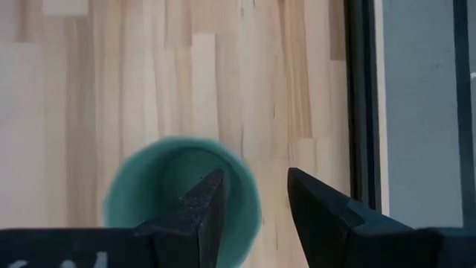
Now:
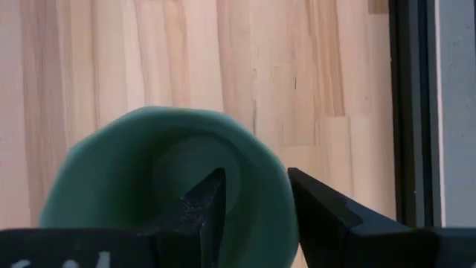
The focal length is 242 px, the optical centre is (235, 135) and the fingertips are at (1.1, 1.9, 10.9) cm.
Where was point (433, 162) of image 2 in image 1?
[376, 175]
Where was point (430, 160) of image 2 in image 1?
[374, 173]
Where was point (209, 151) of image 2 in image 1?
[207, 164]
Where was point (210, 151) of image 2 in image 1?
[207, 164]
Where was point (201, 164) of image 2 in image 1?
[201, 174]
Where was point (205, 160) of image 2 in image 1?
[204, 171]
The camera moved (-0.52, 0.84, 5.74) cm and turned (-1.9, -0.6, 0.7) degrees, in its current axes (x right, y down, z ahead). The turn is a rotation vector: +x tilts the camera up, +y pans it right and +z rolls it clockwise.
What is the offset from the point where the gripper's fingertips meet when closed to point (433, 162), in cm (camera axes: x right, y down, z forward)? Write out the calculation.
In image 1: (376, 175)
Lens distortion: small
Without the rotation = (376, 175) rotated by (1.9, 0.6, -0.7) degrees = (379, 165)
Parallax in x = 379 - 433 = -54 px
Pixels from centre = 379 - 235 = 144 px
Depth = (focal length × move right - pixels from centre × move ahead) / parallax = (242 × (-0.52) - 144 × 5.74) / (-54) = (-125.84 - 826.56) / (-54) = -952.4 / (-54) = 17.6 cm
Right of the camera ≈ 14.6 cm
Down from the camera ≈ 2.0 cm
Offset = (right, down, depth) - fingertips = (14.6, 2.0, 17.6) - (1.1, 1.9, 10.9) = (13.5, 0.1, 6.7) cm
Between the fingers? no
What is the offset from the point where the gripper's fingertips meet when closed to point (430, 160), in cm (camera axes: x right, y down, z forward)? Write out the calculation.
In image 1: (374, 173)
Lens distortion: small
Without the rotation = (374, 173) rotated by (1.9, 0.6, -0.7) degrees = (377, 163)
Parallax in x = 377 - 430 = -53 px
Pixels from centre = 377 - 235 = 142 px
Depth = (focal length × move right - pixels from centre × move ahead) / parallax = (242 × (-0.52) - 142 × 5.74) / (-53) = (-125.84 - 815.08) / (-53) = -940.92 / (-53) = 17.8 cm
Right of the camera ≈ 14.5 cm
Down from the camera ≈ 1.8 cm
Offset = (right, down, depth) - fingertips = (14.5, 1.8, 17.8) - (1.1, 1.9, 10.9) = (13.4, -0.1, 6.9) cm
Between the fingers? no
